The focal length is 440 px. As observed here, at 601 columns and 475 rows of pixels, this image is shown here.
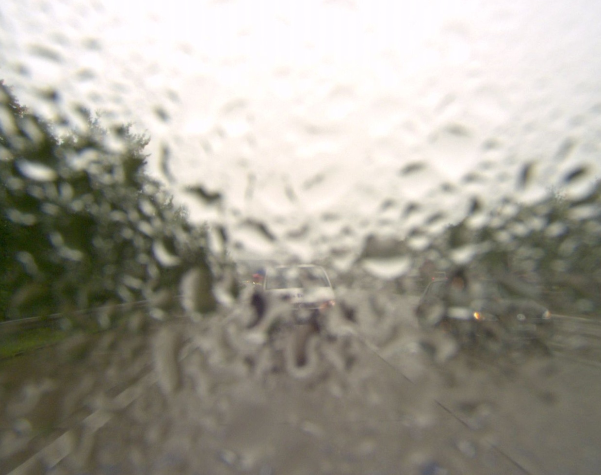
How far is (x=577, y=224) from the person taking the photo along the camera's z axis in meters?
55.3

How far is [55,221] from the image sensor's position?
18.6 meters

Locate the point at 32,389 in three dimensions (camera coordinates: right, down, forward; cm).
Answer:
(-430, 243, 664)

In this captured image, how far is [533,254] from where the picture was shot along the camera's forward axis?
6231cm

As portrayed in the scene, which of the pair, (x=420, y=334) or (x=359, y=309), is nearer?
(x=420, y=334)

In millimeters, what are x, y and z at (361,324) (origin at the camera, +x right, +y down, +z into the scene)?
(2004, 3001, 14863)

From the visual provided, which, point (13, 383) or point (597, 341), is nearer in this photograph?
point (13, 383)

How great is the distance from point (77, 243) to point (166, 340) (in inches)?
425

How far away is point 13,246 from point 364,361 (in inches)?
543

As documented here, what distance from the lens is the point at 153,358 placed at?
30.5ft

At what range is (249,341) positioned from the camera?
11376 mm

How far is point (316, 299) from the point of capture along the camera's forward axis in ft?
39.0

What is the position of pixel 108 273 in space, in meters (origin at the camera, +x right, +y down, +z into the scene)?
(-11.50, 2.19, 25.61)

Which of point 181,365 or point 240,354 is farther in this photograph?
point 240,354

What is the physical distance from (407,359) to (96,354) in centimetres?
704

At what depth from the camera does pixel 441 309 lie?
11.0m

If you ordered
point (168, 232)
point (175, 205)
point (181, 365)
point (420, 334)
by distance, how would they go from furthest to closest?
point (175, 205) > point (168, 232) > point (420, 334) > point (181, 365)

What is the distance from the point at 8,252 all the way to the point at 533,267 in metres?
61.3

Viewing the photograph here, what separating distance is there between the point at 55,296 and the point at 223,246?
192 ft

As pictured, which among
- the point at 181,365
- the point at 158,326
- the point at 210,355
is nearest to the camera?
the point at 181,365

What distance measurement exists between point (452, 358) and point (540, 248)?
6086 cm

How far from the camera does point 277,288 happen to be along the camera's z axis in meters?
11.9

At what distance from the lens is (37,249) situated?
1737 cm
